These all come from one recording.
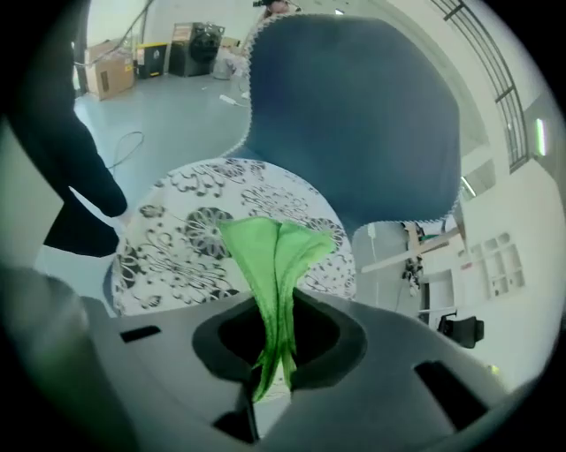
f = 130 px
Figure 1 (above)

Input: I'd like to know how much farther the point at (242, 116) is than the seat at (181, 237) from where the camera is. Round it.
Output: Estimated 36 inches.
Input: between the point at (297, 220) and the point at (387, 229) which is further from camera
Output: The point at (387, 229) sits farther back.
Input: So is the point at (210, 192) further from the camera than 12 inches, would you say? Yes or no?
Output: no
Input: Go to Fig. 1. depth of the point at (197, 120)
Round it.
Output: Roughly 32 inches.
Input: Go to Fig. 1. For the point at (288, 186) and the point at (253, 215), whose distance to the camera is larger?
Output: My answer is the point at (288, 186).
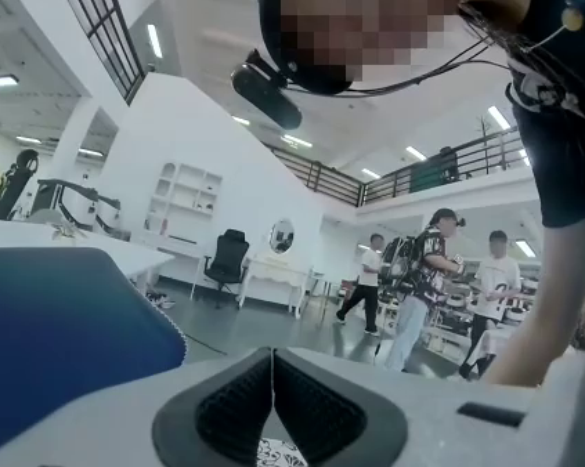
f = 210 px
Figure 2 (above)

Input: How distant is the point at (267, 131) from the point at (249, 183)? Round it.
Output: Looks like 204 inches.
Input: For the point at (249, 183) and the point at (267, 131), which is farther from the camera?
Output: Farther: the point at (267, 131)
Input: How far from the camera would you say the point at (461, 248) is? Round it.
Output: I'd say 159 inches.
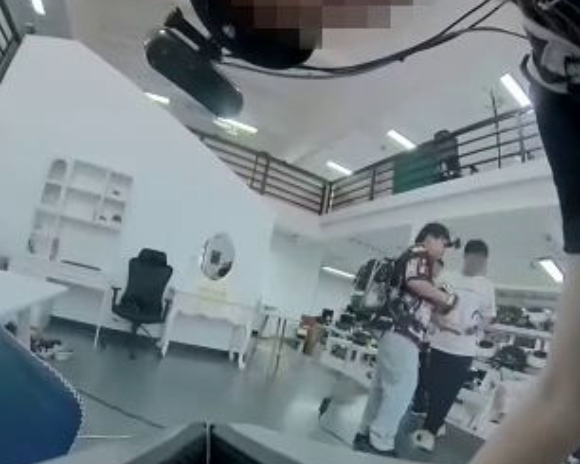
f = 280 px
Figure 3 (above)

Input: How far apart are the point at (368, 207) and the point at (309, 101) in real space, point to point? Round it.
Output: That's roughly 138 inches.
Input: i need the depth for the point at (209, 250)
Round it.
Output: Roughly 131 inches.
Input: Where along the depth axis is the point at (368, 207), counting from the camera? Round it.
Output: Around 192 inches.
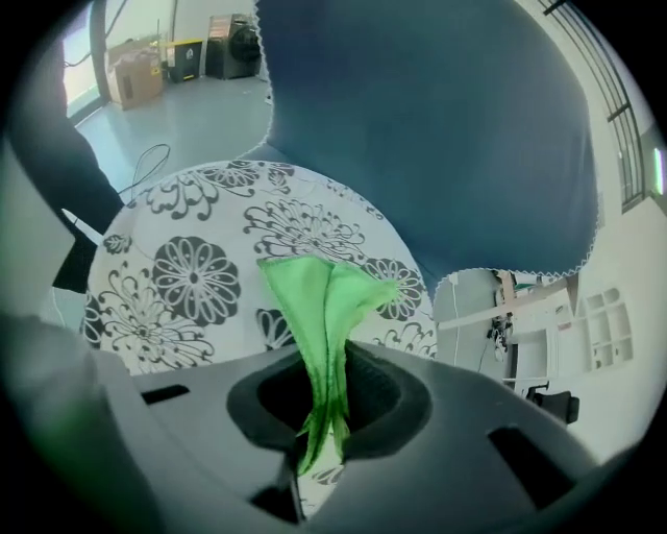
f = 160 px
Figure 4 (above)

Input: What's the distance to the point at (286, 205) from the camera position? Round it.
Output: The camera is 6 inches from the point at (286, 205).
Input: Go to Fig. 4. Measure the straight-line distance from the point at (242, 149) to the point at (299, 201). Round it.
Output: Close to 38 inches.
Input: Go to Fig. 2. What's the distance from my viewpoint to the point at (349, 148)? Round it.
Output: The point at (349, 148) sits about 281 inches away.
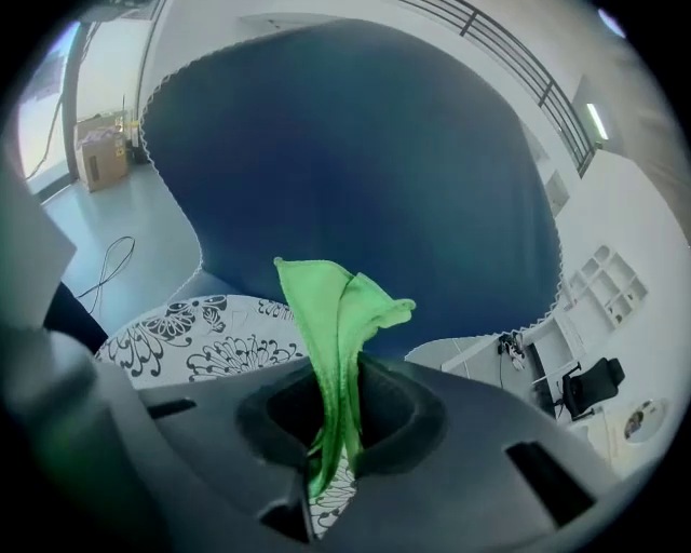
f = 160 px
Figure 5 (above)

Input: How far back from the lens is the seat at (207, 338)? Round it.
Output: 6 inches.
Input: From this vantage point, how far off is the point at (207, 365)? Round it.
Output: It's 5 inches away.
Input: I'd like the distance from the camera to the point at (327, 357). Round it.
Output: About 4 inches.
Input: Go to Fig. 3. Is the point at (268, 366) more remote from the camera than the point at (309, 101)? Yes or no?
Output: no
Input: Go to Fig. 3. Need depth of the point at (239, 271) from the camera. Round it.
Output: I'd say 139 inches.
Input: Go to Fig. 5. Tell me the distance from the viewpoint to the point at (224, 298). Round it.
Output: Its depth is about 7 inches.
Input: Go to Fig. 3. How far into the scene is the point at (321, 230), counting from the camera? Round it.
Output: Its depth is about 233 inches.
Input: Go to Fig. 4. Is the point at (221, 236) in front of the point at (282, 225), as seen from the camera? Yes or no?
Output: yes
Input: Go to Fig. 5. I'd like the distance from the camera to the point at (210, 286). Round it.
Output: Roughly 8 inches.
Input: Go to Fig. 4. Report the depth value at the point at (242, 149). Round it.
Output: Roughly 28 inches.
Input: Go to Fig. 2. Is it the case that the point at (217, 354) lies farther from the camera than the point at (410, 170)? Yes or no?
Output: no
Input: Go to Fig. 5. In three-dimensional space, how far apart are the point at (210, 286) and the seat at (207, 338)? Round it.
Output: That's roughly 3 inches.
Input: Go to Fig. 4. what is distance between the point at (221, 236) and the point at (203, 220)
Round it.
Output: Just about 1 inch.
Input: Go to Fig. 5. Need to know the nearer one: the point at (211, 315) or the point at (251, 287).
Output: The point at (211, 315) is closer.
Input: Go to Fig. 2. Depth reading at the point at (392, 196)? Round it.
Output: Looks like 192 inches.
